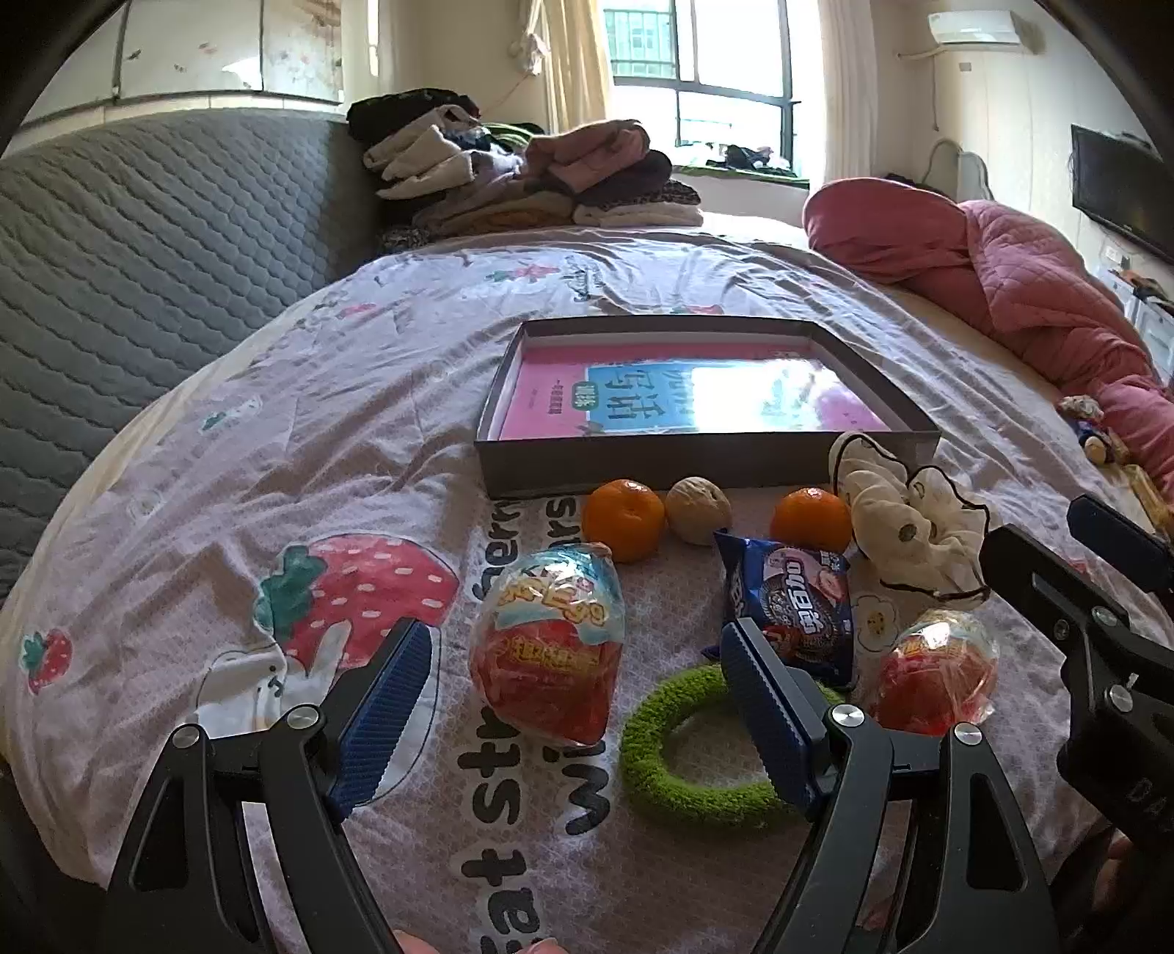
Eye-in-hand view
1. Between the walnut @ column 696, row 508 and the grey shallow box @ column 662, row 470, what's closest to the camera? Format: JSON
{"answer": "walnut"}
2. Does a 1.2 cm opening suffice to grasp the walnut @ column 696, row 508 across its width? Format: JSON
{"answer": false}
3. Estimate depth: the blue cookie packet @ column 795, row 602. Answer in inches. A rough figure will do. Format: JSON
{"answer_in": 6}
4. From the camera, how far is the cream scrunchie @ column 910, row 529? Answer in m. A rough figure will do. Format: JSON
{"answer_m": 0.15}
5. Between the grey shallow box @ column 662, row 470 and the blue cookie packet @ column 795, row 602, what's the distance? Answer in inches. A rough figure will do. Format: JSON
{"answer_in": 4}
